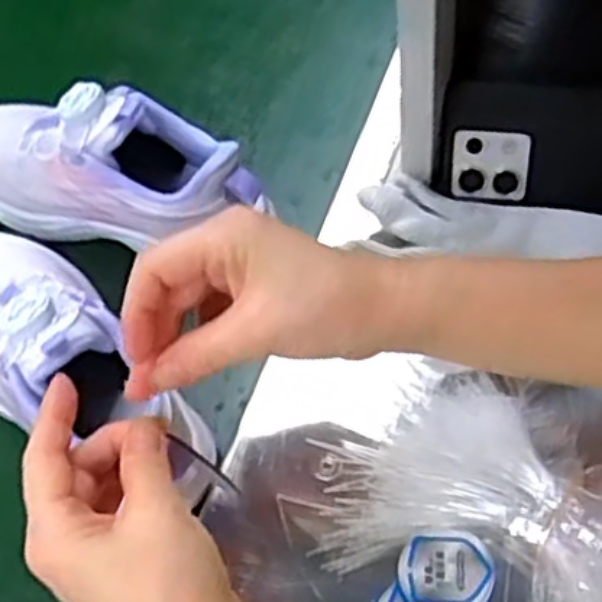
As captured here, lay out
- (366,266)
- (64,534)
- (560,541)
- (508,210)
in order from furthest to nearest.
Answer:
(508,210), (560,541), (366,266), (64,534)

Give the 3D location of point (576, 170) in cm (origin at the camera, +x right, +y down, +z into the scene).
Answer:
(16.4, -7.8, 52.2)

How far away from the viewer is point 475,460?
45.2 cm

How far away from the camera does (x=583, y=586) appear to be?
15.93 inches

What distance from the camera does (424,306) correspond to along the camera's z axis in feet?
1.231

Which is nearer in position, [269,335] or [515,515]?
[269,335]

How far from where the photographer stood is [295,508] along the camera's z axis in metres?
0.475

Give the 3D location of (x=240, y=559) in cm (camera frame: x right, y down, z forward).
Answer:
(-3.2, 13.8, 46.7)

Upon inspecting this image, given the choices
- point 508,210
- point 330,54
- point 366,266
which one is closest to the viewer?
point 366,266

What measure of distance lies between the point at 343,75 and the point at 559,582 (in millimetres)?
391

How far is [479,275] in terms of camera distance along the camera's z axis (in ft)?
1.256

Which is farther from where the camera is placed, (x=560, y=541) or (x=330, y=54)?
(x=330, y=54)

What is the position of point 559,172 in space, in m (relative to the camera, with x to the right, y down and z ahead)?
(0.155, -0.077, 0.527)

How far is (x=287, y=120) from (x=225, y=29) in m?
0.113

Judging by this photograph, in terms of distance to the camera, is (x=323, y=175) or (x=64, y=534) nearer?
(x=64, y=534)

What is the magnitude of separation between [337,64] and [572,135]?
8.17 inches

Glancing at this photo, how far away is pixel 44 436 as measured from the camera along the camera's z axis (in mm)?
372

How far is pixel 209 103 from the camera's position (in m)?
0.671

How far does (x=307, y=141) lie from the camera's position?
63.2cm

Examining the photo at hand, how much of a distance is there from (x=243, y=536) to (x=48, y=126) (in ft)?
0.879

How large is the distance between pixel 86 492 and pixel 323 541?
0.137 metres

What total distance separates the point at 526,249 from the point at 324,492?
0.188 meters

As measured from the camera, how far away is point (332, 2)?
69.3 cm
